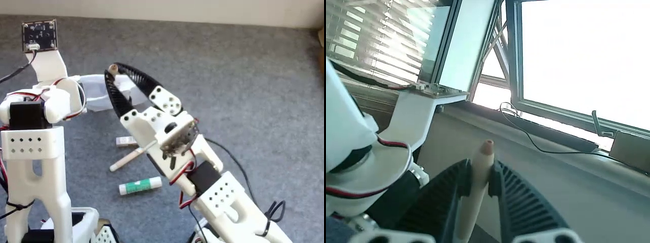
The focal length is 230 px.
- the spot at pixel (484,38) distance from lens: 0.89 meters
- the spot at pixel (581,71) distance from lens: 0.80 meters
- the spot at pixel (467,13) distance from lens: 0.80 meters
- the spot at pixel (427,151) distance from lens: 0.72 meters
- the spot at pixel (550,70) distance from lens: 0.90 meters
- the spot at pixel (393,56) distance from lens: 0.67 meters
- depth to the spot at pixel (591,140): 0.41 meters
